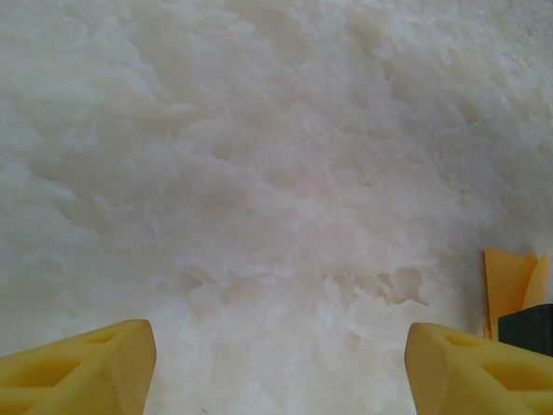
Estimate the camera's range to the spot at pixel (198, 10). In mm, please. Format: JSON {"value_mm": 256}
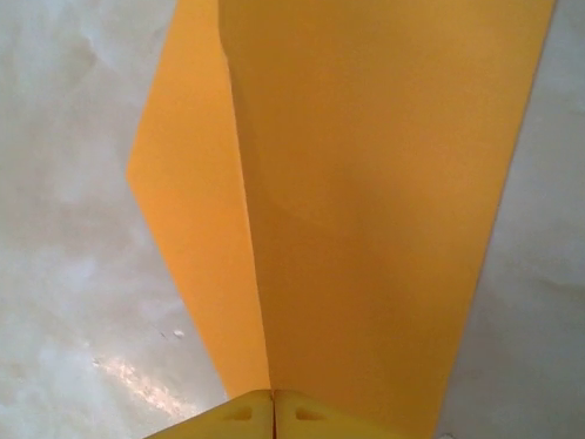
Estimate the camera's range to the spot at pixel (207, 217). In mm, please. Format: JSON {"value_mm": 123}
